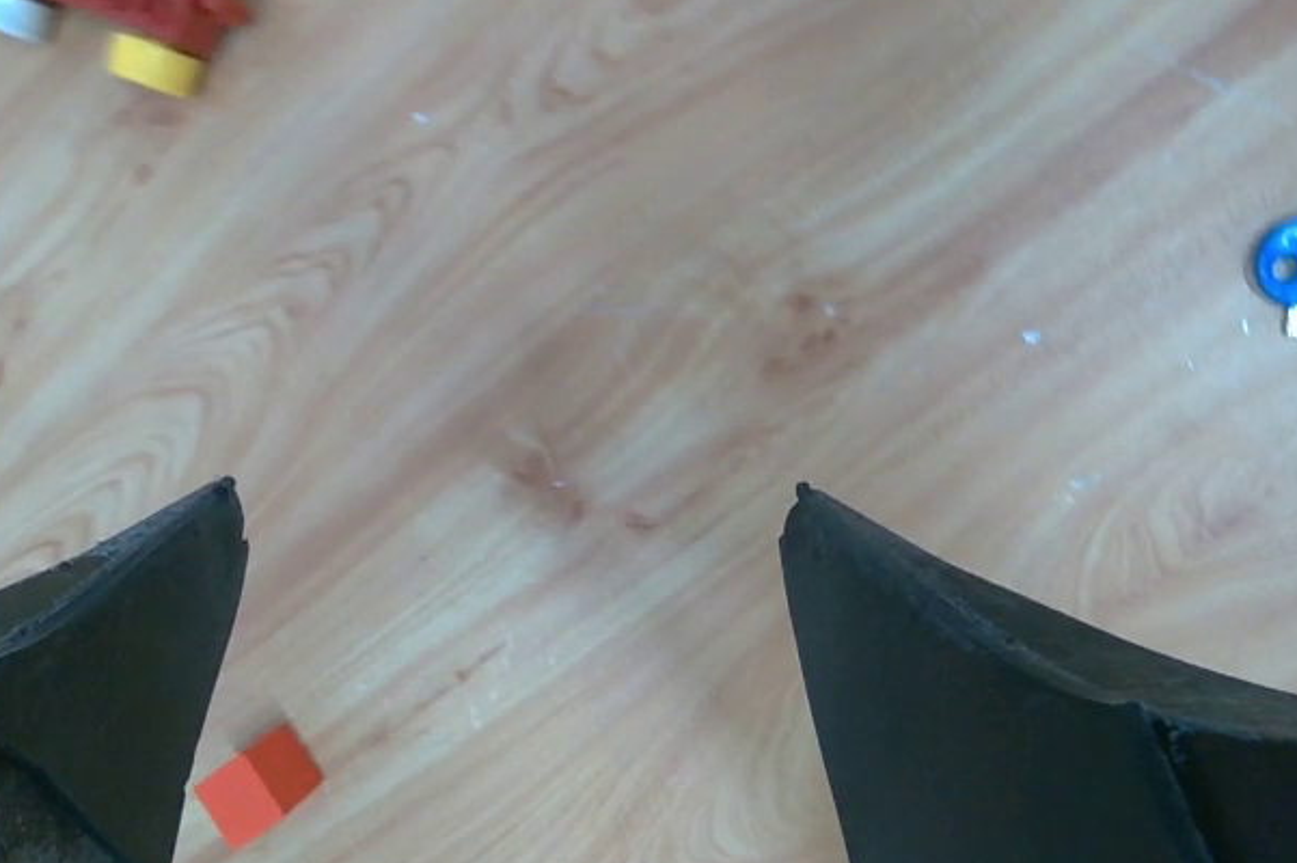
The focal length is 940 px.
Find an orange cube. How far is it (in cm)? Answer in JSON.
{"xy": [260, 786], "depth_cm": 29.2}
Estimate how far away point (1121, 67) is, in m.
0.231
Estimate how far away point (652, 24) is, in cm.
26.4
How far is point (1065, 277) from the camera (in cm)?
23.8
